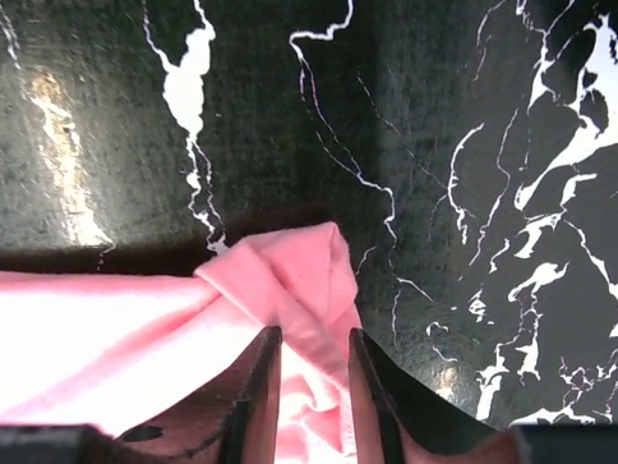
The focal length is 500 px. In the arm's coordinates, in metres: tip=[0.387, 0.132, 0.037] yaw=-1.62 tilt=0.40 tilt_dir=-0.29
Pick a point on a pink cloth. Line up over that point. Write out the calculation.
Pink cloth: at (8, 347)
Going straight down, the gripper lands at: (310, 328)
Gap right in the picture ≈ -0.095 m
Gap up in the picture ≈ -0.006 m
Picture right, in the arm's axes = (cos(yaw), sin(yaw)) = (cos(-1.62), sin(-1.62)) = (-0.049, -0.999)
Picture up, in the arm's axes = (-sin(yaw), cos(yaw)) = (0.999, -0.049)
Move = gap right × picture right + gap up × picture up = -0.095 × (-0.049, -0.999) + (-0.006) × (0.999, -0.049) = (-0.001, 0.095) m
New position = tip + move = (0.387, 0.132) + (-0.001, 0.095) = (0.386, 0.227) m
Distance to move = √((-0.001)² + 0.095²) = 0.095 m
Already lined up (within 0.02 m)? 0.095 ≥ 0.02, so no
